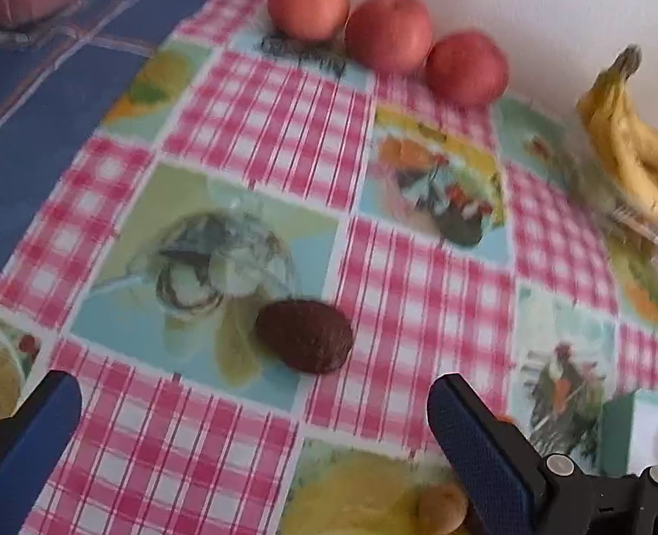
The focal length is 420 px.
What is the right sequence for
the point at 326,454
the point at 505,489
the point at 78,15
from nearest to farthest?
the point at 505,489 < the point at 326,454 < the point at 78,15

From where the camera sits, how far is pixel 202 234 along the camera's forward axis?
0.709 feet

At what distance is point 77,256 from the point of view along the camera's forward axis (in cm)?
18.7

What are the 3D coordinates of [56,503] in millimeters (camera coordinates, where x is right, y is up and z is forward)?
(-113, -107, 133)

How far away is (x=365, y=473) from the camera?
185 millimetres

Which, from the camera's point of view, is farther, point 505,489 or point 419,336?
point 419,336

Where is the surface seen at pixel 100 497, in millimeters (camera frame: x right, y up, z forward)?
(-94, -103, 142)

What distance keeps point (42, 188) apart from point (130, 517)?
0.18 meters

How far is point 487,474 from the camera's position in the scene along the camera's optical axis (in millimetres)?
80

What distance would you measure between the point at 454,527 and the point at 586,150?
31.7cm

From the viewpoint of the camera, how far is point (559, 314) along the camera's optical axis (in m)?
0.27

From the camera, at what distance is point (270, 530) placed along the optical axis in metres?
0.16

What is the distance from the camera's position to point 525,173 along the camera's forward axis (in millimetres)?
338

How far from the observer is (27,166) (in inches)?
7.86

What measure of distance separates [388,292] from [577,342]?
6.28 inches

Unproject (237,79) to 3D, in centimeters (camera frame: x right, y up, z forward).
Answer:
(-6.3, 13.7, 27.7)

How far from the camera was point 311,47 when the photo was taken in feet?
1.08

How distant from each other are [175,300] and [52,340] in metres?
0.07

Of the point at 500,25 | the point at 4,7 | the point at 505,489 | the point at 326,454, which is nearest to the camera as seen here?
the point at 505,489

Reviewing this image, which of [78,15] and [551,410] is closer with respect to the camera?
[551,410]

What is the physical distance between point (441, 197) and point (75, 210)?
23.3cm

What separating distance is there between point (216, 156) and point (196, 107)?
4.7 centimetres

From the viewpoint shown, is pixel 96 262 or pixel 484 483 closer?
pixel 484 483
